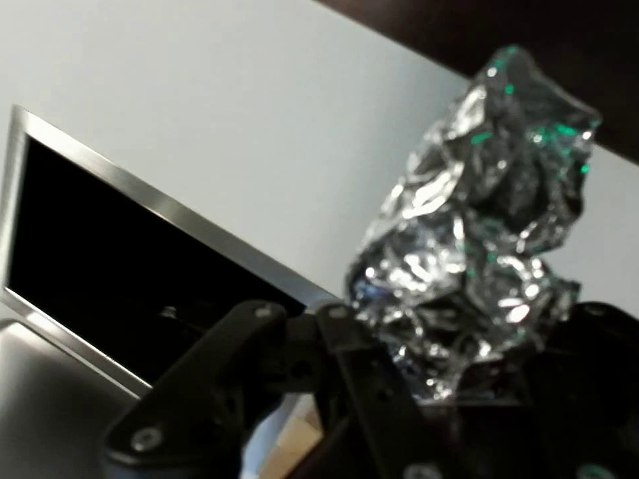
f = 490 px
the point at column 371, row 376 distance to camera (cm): 9
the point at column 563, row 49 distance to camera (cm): 24
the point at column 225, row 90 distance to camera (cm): 30
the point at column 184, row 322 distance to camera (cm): 37
